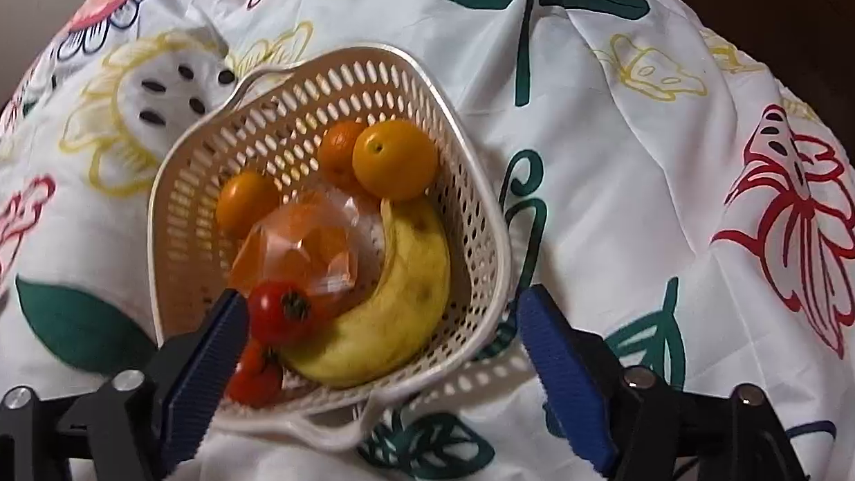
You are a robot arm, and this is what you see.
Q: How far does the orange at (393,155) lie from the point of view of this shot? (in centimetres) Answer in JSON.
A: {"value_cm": 18.5}
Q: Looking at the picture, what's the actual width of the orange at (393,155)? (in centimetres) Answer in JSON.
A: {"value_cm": 3.8}
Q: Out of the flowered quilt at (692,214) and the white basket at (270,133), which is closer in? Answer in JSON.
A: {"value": "flowered quilt"}
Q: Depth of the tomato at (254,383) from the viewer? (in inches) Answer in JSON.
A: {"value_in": 6.5}
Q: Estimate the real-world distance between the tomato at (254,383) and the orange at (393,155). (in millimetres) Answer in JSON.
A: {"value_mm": 117}
